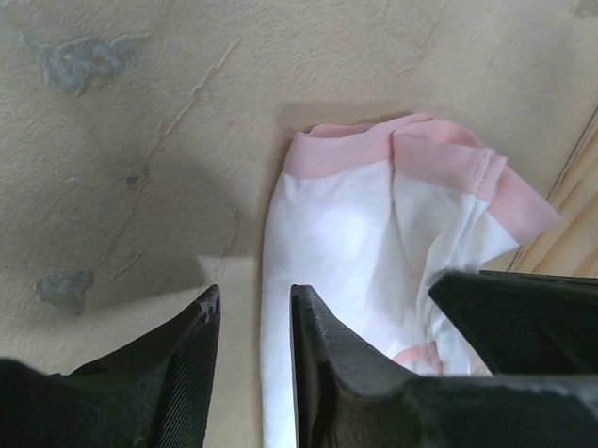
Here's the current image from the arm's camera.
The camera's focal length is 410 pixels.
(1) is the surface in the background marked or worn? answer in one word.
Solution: yes
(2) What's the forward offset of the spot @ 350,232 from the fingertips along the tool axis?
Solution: 0.030 m.
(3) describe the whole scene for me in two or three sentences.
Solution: a white piece of cloth with pink edging lies partly folded on a worn beige surface with some grey chipped patches. black gripper parts reach in from the bottom and right side of the view. a bit of what looks like wood grain shows at the right edge.
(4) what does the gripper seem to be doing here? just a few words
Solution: handling a piece of fabric
